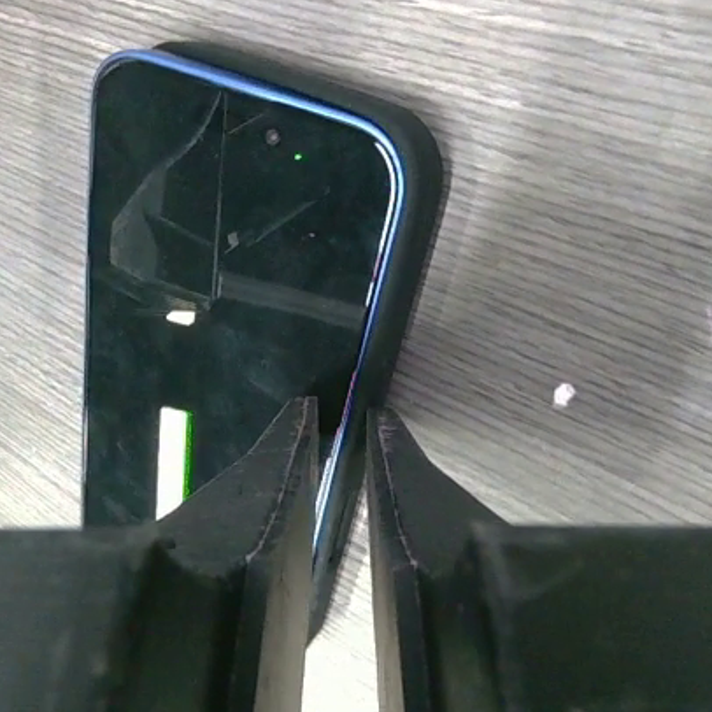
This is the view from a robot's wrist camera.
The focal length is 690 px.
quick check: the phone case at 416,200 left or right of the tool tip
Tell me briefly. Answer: From what I can see, right.
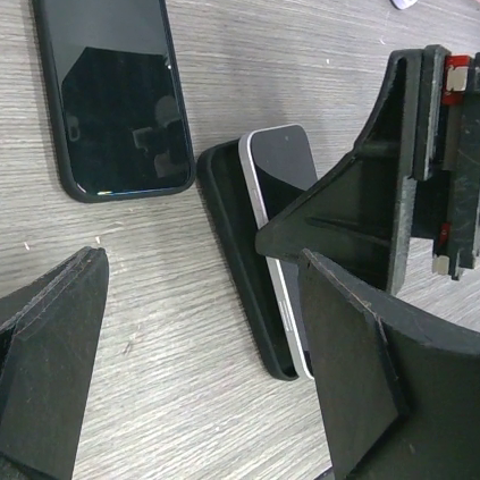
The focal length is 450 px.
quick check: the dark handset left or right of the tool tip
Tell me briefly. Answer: From what I can see, left.
